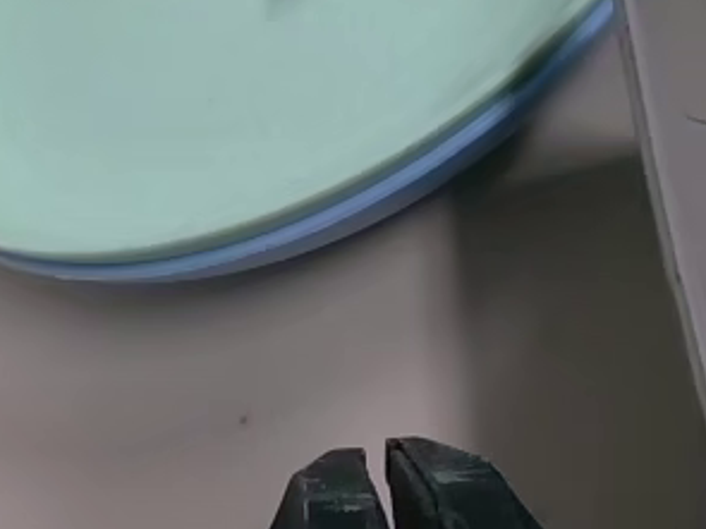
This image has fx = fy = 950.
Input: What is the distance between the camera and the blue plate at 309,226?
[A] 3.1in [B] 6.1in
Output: B
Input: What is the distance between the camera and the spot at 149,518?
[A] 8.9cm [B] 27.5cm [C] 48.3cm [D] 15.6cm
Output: D
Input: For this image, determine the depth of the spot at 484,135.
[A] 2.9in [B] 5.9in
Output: B
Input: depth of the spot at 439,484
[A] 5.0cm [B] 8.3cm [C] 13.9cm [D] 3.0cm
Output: B
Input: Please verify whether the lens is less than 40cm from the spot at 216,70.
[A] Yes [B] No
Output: A
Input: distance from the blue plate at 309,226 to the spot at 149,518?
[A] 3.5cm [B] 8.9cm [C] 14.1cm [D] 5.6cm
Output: D
